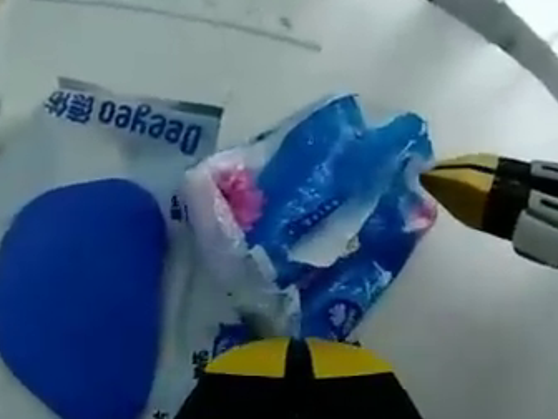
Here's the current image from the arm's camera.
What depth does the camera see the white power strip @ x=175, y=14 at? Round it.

It's 26 centimetres away.

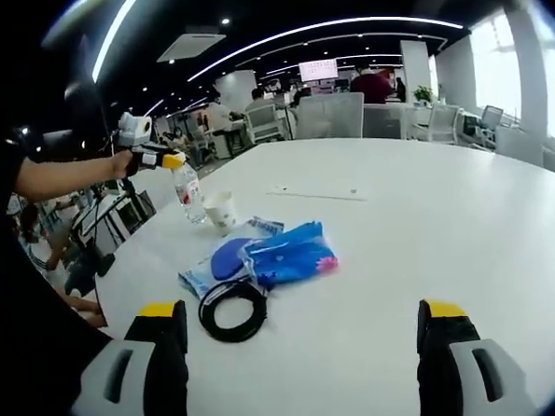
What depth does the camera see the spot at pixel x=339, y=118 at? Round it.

It's 101 centimetres away.

